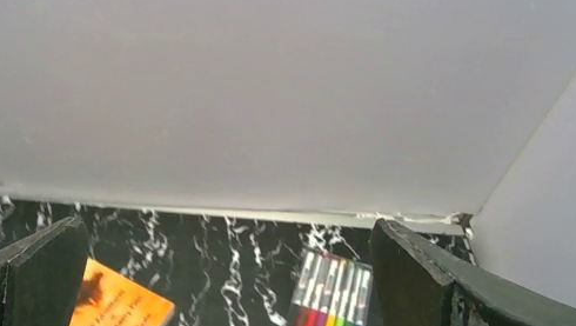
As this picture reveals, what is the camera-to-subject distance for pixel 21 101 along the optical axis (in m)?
0.66

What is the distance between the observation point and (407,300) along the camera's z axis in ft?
0.39

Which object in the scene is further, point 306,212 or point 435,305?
point 306,212

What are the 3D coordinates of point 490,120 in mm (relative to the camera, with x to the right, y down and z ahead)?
(289, -60, 750)

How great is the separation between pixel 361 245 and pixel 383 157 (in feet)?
0.47

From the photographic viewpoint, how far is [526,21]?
642 millimetres

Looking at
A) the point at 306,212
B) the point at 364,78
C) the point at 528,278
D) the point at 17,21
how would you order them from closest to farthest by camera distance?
the point at 17,21 → the point at 364,78 → the point at 528,278 → the point at 306,212

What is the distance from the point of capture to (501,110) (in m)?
0.74

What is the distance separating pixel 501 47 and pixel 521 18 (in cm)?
4.2

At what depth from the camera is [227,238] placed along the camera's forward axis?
30.05 inches

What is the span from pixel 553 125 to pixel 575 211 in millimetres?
128

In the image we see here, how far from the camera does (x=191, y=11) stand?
59.3 centimetres

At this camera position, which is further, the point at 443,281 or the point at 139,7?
the point at 139,7

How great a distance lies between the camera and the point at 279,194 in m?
0.82

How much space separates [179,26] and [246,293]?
0.36 m

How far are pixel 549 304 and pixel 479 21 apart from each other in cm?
61.5

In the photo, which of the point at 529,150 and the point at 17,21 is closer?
the point at 17,21

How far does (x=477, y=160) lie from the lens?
0.81 metres

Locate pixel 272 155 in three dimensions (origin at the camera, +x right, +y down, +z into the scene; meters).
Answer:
(-0.025, -0.010, 0.760)

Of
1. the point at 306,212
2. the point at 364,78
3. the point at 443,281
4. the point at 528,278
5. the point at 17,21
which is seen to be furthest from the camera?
the point at 306,212

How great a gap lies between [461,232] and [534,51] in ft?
1.10

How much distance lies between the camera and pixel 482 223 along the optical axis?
87.8 centimetres

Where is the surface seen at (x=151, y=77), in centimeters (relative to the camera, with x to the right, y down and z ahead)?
(-17.7, -11.1, 64.9)
